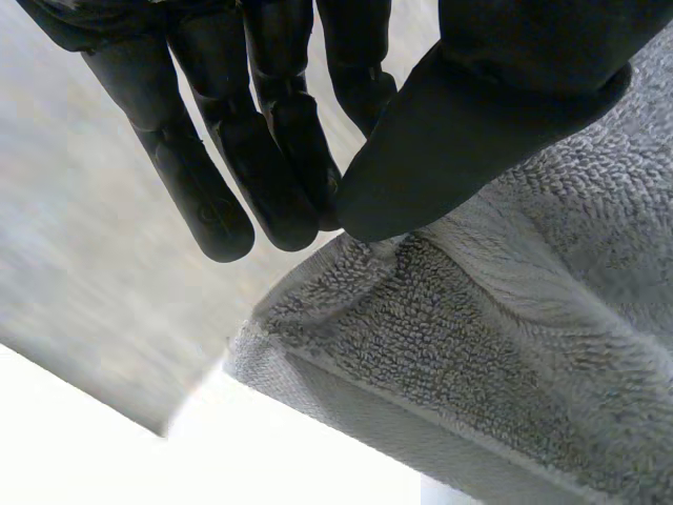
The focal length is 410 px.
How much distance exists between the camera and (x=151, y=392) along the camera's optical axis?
65.8 centimetres

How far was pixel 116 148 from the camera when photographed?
1.876ft

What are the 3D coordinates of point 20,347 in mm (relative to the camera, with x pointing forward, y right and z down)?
(579, -449, 130)

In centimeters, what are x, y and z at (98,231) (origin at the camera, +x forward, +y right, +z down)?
(58.5, -34.1, -3.4)

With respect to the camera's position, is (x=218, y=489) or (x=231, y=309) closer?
(x=218, y=489)

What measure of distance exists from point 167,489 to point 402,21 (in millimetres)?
786

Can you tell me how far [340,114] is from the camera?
2.217ft

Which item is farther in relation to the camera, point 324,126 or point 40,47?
point 324,126

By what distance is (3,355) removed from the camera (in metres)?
0.56

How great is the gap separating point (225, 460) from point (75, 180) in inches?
16.61

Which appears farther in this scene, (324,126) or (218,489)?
(324,126)

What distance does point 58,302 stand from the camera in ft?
1.92

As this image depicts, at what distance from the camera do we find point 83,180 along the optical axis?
0.57m

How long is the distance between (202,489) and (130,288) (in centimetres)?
30.3

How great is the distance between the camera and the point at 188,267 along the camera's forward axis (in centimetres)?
63.9

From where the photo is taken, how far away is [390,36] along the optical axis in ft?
2.23

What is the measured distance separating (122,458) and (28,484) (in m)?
0.13

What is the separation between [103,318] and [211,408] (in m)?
0.21

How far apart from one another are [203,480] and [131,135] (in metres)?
0.47

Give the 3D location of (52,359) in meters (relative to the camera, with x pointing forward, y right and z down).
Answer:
(0.596, -0.416, 0.151)

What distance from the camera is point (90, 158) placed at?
0.56m
